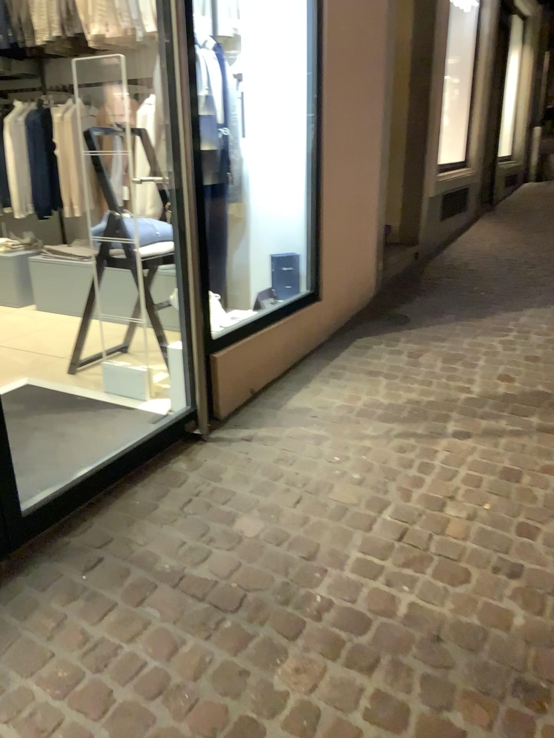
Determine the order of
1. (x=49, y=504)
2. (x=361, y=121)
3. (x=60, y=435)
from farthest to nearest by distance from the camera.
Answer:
(x=361, y=121)
(x=60, y=435)
(x=49, y=504)

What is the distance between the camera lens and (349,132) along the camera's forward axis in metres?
3.68

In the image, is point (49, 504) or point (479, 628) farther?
point (49, 504)

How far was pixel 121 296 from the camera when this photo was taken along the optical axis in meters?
4.77

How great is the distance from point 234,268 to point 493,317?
1.75 m

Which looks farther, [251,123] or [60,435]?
[251,123]

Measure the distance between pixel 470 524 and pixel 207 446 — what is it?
1070 millimetres

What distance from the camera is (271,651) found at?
1569mm

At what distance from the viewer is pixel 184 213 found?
7.88ft

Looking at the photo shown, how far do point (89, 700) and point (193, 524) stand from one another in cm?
67

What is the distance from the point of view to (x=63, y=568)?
181 cm

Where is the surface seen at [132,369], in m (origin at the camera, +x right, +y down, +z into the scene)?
(-0.76, 0.04, 3.24)

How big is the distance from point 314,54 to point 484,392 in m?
1.96

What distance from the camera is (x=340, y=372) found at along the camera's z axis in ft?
10.7

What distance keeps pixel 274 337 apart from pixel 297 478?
1.03 meters

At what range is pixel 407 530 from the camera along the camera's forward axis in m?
2.02

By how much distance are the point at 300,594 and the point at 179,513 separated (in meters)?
0.55

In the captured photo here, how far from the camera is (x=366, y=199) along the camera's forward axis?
4.12 metres

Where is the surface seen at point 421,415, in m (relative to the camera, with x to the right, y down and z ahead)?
(0.66, 0.25, 2.78)

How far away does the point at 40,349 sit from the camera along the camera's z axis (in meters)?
3.96

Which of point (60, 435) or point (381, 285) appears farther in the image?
point (381, 285)

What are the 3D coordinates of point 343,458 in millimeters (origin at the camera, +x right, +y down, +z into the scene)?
(271, 392, 2455)

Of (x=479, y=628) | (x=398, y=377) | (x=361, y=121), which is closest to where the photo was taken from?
(x=479, y=628)
